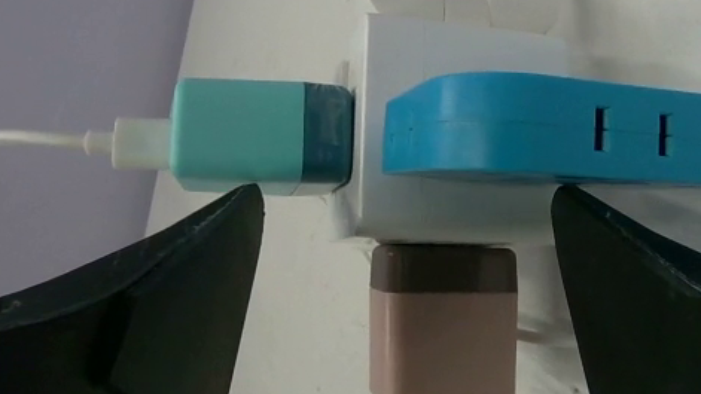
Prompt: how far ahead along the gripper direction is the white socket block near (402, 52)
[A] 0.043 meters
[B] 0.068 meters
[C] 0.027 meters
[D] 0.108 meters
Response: [C] 0.027 meters

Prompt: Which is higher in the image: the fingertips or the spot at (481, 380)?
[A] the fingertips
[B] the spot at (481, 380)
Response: [A] the fingertips

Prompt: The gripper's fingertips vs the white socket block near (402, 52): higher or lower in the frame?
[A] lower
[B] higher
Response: [A] lower

